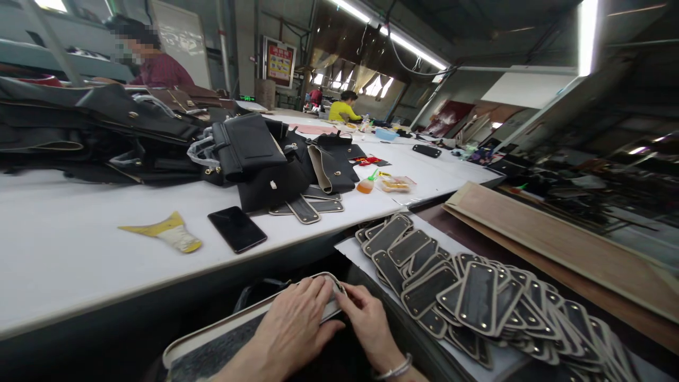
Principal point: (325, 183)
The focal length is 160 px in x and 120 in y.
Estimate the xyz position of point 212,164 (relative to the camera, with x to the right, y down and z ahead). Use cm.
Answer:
(-28.1, -6.4, 40.8)

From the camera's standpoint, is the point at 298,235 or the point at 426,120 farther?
the point at 426,120

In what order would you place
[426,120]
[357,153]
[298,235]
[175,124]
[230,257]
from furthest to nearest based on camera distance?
[426,120], [357,153], [175,124], [298,235], [230,257]

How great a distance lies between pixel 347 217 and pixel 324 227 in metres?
0.10

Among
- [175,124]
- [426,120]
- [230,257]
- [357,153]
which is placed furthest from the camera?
[426,120]

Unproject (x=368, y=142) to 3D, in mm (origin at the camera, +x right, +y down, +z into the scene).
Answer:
(377, -491, 1463)

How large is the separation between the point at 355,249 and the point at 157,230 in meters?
0.51

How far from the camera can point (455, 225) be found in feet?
2.50

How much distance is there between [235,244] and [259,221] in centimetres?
8.8

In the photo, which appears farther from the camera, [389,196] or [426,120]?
[426,120]

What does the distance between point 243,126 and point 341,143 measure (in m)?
0.67

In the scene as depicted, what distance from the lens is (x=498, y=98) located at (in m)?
1.66

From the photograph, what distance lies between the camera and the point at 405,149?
1.55 m

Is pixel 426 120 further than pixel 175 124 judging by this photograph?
Yes

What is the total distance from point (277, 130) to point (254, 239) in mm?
501

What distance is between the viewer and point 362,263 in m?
0.48

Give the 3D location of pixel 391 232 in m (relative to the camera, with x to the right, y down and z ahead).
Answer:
(0.225, 0.223, 0.569)

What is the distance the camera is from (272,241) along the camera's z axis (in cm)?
39.5

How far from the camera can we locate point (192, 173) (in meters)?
0.52

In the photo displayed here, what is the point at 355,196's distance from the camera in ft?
2.14

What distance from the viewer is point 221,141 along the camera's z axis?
43.1 cm

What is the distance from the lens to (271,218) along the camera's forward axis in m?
0.46

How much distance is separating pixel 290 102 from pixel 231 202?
12.513 feet
